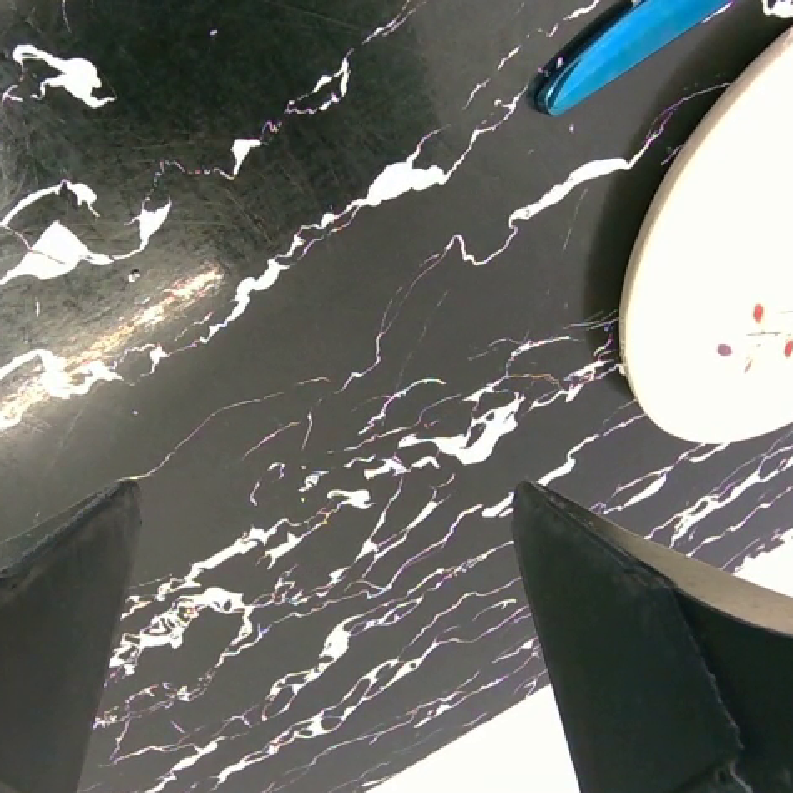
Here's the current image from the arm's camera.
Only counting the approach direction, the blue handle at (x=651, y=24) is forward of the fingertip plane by 5.5 in.
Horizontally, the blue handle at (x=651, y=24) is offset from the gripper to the right.
